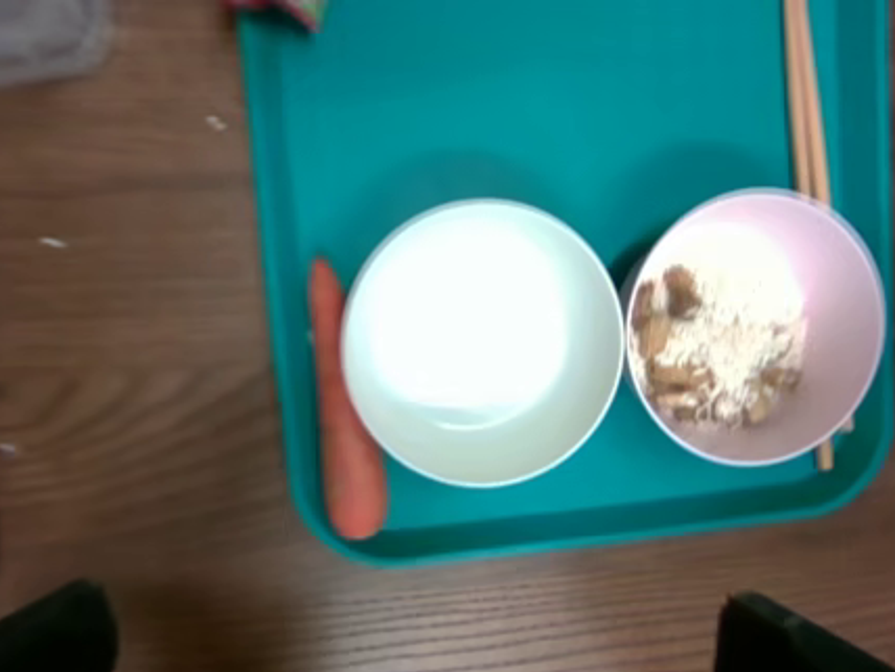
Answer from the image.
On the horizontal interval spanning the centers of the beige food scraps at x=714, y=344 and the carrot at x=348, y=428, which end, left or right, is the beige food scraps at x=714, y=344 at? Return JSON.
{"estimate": "right"}
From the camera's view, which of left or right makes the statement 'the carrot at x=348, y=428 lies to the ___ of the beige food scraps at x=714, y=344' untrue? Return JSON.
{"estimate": "right"}
